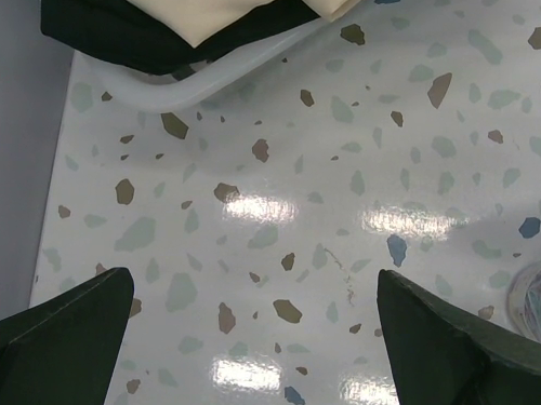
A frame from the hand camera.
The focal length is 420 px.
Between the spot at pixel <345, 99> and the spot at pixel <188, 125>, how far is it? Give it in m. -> 0.115
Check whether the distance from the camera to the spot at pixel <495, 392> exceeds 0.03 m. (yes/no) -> yes
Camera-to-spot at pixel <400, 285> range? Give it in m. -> 0.122
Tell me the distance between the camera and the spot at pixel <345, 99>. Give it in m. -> 0.302
